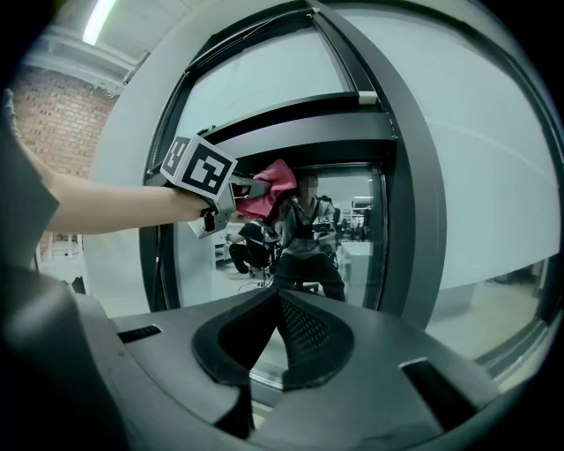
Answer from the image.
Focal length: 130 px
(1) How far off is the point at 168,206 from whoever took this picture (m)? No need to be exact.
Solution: About 0.15 m.
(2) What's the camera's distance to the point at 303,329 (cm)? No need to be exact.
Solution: About 7 cm.
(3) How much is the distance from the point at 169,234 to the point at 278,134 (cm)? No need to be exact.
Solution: About 70 cm.
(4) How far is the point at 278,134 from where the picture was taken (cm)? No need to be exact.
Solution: About 22 cm.
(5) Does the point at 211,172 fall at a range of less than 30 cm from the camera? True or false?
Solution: True.
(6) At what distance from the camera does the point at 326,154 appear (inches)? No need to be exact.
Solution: About 9 in.
